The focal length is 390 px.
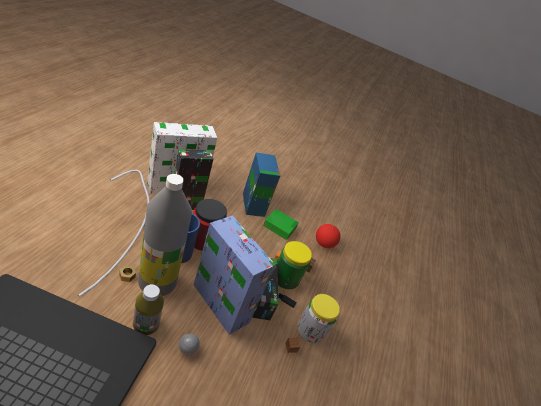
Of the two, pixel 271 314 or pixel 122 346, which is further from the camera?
pixel 271 314

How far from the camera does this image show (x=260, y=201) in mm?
1155

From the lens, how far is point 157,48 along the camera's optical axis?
188.8cm

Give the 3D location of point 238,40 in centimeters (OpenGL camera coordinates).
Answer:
(-18.8, 95.0, -229.5)

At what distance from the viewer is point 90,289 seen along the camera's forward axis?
0.859 meters

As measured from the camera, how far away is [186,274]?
37.87 inches

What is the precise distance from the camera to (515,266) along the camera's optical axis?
4.569 ft

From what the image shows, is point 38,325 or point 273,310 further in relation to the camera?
point 273,310

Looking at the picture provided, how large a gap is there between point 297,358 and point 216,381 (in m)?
0.193

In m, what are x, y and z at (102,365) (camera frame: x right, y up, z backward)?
(-0.316, -0.306, -0.738)

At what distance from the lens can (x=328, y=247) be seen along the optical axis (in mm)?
1156

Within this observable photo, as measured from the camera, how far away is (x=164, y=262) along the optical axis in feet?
2.684

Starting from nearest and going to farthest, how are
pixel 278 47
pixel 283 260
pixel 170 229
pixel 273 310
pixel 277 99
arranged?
1. pixel 170 229
2. pixel 273 310
3. pixel 283 260
4. pixel 277 99
5. pixel 278 47

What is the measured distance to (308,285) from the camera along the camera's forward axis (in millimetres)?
1046

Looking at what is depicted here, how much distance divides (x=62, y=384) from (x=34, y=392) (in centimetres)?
4.2

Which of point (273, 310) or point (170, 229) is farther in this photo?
point (273, 310)

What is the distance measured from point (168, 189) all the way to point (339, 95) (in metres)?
1.582

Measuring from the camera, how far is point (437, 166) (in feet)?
5.925

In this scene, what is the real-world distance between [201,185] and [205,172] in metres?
0.046

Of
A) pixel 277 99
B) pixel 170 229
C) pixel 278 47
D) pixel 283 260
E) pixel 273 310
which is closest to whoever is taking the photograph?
pixel 170 229

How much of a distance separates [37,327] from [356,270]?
801 mm

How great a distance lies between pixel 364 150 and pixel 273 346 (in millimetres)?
1077

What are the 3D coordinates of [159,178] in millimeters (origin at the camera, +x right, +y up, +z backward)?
(-310, 69, -1100)
